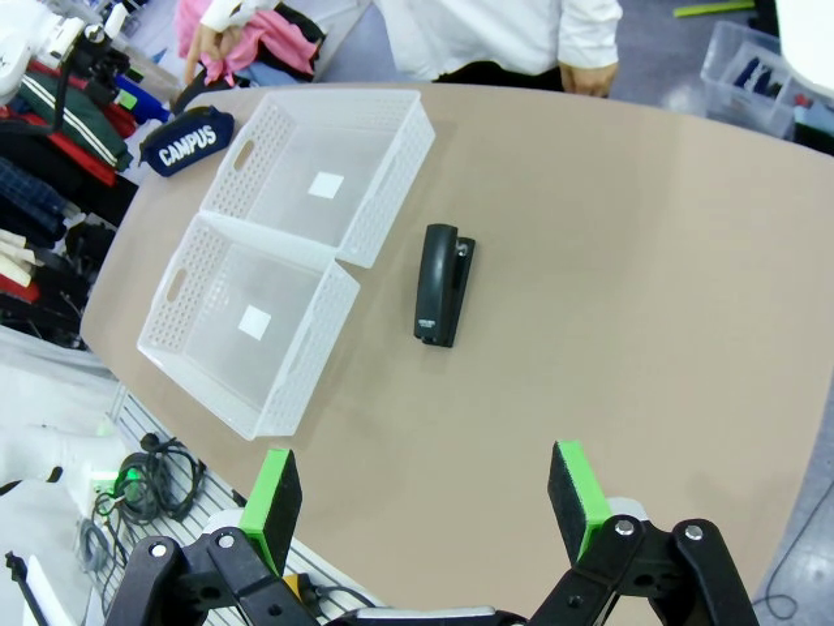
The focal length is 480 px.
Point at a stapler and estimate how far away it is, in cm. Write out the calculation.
Pixel: (442, 282)
Opposite edges: (429, 344), (453, 226)
Apparent size = √((453 − 429)² + (344 − 226)²) = 120 px
Real size ≈ 11.7 cm
Depth = focal length × real size / apparent size = 480 × 11.7 / 120 = 46.8 cm
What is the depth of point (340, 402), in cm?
51.2
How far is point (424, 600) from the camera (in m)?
0.406
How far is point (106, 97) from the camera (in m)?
0.613
